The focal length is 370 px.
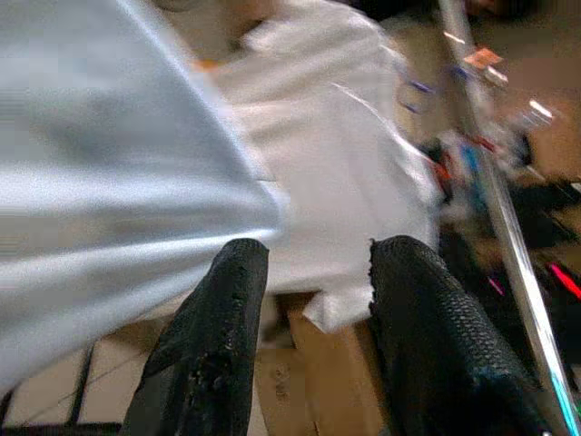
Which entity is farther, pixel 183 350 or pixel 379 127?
pixel 379 127

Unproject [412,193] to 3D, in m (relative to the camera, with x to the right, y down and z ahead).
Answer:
(0.186, -0.029, 0.552)

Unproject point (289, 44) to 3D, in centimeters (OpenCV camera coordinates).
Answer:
(-0.3, -28.6, 62.1)

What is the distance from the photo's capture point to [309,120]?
1.892 ft

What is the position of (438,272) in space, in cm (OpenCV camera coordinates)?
(3.0, 1.3, 7.4)

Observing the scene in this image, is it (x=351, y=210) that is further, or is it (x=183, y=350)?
(x=351, y=210)

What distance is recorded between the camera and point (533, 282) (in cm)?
41.1

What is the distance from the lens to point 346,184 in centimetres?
57.7

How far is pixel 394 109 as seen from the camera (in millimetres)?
618

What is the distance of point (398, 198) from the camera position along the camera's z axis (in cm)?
55.9

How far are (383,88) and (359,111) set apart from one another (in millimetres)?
96

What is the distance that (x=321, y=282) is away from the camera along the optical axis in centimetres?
62.8

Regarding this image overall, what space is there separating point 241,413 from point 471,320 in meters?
0.042

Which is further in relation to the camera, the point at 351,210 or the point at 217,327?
the point at 351,210

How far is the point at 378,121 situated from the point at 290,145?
0.473ft

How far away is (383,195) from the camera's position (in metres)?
0.565

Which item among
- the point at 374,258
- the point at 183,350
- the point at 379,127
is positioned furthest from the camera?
the point at 379,127

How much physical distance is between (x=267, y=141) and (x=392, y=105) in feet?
0.728

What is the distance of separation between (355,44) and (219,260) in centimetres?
59.9

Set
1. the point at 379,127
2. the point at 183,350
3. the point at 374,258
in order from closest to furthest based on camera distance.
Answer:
the point at 183,350 → the point at 374,258 → the point at 379,127

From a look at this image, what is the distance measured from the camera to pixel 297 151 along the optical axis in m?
0.592

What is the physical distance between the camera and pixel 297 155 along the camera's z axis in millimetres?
594

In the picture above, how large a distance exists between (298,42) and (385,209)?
319mm
